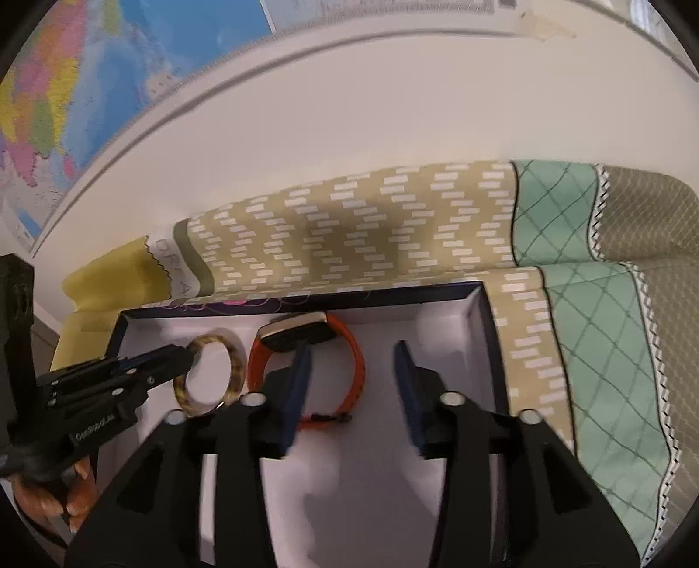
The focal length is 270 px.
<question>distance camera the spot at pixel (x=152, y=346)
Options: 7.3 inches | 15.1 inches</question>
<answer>7.3 inches</answer>
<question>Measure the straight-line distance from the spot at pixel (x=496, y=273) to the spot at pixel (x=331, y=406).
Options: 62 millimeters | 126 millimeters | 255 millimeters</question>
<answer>126 millimeters</answer>
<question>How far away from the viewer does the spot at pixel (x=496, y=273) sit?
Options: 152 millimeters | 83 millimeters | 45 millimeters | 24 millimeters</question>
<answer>152 millimeters</answer>
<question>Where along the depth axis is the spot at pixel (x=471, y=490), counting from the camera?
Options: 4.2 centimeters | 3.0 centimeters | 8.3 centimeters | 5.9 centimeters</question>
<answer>4.2 centimeters</answer>
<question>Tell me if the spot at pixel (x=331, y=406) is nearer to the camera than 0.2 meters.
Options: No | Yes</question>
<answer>Yes</answer>
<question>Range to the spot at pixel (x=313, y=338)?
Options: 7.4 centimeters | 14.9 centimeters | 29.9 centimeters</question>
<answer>14.9 centimeters</answer>
